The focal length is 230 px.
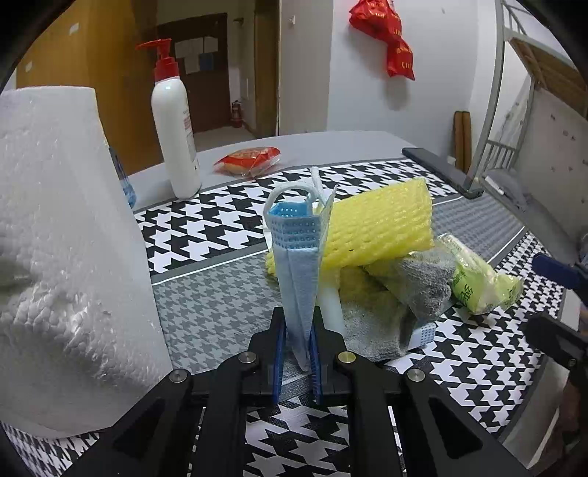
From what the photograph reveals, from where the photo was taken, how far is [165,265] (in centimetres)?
17.4

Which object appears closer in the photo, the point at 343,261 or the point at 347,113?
the point at 343,261

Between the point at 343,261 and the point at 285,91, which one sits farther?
the point at 285,91

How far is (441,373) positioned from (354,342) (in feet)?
0.256

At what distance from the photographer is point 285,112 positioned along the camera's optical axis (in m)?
1.595

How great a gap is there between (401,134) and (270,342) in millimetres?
1753

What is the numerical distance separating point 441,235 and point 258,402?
8.90 inches

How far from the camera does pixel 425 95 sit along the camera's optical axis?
115.1 cm

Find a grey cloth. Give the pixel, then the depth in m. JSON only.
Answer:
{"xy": [415, 290], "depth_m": 0.084}

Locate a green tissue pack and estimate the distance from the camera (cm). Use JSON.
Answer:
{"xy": [478, 281], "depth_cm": 12.8}

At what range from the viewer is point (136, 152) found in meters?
1.334

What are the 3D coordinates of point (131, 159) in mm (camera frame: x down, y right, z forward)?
(-704, -1201, 1220)

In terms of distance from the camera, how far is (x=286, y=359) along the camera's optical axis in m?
0.125

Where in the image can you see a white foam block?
(66, 239)

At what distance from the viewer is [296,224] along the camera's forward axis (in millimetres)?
80

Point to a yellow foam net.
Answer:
[379, 228]

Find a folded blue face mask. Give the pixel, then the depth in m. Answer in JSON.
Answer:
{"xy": [300, 257], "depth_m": 0.084}

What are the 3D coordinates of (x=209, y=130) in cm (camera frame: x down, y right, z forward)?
(-201.4, -138.8, 304.8)

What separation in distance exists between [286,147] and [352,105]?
1.086 m

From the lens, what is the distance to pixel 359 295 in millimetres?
104

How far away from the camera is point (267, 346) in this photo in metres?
0.085

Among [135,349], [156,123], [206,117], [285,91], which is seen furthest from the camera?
[206,117]
